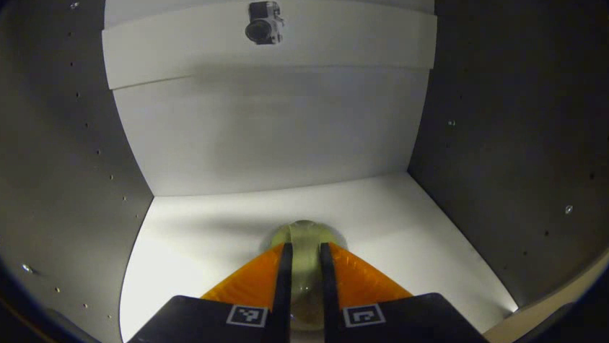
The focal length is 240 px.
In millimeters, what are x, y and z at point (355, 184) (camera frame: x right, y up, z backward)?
(67, -21, -300)

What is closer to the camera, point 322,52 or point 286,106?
point 322,52

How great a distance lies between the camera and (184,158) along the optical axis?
0.235m

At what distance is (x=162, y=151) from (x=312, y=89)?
0.181 m

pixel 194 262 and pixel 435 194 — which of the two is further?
pixel 435 194

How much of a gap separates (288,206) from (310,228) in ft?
0.328

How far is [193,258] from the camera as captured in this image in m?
0.199

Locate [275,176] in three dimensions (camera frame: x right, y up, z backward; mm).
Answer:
(-35, -7, -276)

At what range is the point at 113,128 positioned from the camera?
17.8cm

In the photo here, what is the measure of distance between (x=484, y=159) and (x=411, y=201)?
4.57 inches

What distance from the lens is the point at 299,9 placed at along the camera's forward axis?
0.156m

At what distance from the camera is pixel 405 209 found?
0.839 feet

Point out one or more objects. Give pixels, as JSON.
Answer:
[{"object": "cabinet", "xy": [61, 151]}]

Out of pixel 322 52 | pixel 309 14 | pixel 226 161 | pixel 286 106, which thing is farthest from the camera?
pixel 226 161

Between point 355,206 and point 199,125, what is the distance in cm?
20.1

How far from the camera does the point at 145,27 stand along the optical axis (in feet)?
0.440

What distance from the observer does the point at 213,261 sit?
19.9 cm

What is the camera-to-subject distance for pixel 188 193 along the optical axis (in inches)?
10.67
